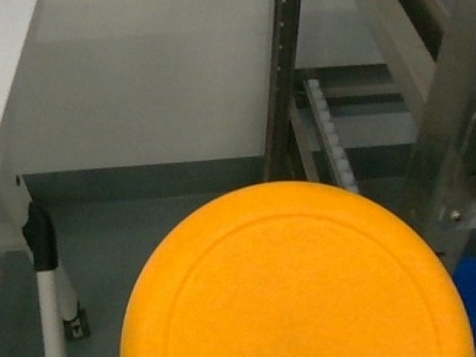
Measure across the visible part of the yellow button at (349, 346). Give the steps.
Real span ≈ 4.0 cm
Endpoints: (121, 346), (473, 346)
Span in the image = 473 - 121 = 352 px
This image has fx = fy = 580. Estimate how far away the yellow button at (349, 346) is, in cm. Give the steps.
Distance from the camera = focal length · real span / span in the image = 580 · 4.0 / 352 = 6.6 cm
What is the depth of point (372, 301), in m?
0.066
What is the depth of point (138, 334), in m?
0.067
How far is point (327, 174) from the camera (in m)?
1.219
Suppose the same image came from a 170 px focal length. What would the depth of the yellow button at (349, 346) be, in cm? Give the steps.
Distance from the camera = focal length · real span / span in the image = 170 · 4.0 / 352 = 1.9 cm
